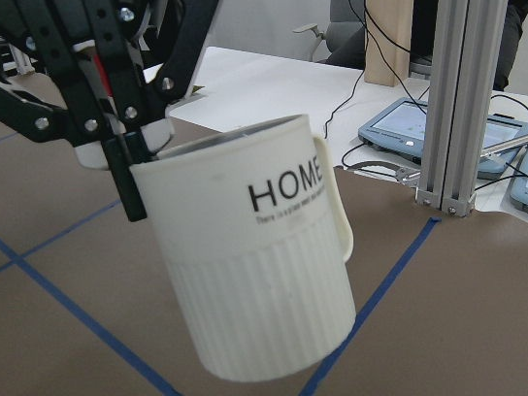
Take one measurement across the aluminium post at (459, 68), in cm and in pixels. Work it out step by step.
Actual size ≈ 6.3 cm
Opposite edges: (433, 64), (494, 74)
Apparent size = √((494 − 433)² + (74 − 64)²) = 62 px
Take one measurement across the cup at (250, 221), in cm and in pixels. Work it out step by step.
Actual size ≈ 11.7 cm
Opposite edges: (219, 134), (303, 369)
Apparent size = √((303 − 219)² + (369 − 134)²) = 250 px
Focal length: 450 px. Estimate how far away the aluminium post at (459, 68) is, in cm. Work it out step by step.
Depth = focal length × actual size ÷ apparent size = 450 × 6.3 ÷ 62 = 45.7 cm
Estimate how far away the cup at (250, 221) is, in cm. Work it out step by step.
Depth = focal length × actual size ÷ apparent size = 450 × 11.7 ÷ 250 = 21.1 cm
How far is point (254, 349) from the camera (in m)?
0.21
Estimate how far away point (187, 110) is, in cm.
121.7
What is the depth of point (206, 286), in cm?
20.3
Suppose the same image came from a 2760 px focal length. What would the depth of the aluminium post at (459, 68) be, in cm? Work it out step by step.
Depth = focal length × actual size ÷ apparent size = 2760 × 6.3 ÷ 62 = 280.5 cm
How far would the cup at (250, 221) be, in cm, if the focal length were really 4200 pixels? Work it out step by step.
Depth = focal length × actual size ÷ apparent size = 4200 × 11.7 ÷ 250 = 196.6 cm
